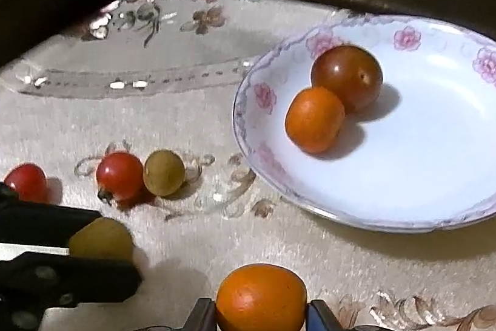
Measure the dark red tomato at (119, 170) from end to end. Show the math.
True size ≈ 2.9 cm
Endpoints: (119, 151), (119, 201)
Size in the image = 201 − 151 = 50 px
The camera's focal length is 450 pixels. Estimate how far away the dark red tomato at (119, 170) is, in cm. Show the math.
Distance = focal length × true size ÷ size in the image = 450 × 2.9 ÷ 50 = 26.1 cm
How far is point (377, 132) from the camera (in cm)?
25.4
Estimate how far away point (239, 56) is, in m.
0.333
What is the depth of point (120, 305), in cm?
21.4
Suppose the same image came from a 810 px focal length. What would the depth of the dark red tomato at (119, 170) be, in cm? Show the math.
Distance = focal length × true size ÷ size in the image = 810 × 2.9 ÷ 50 = 47.0 cm
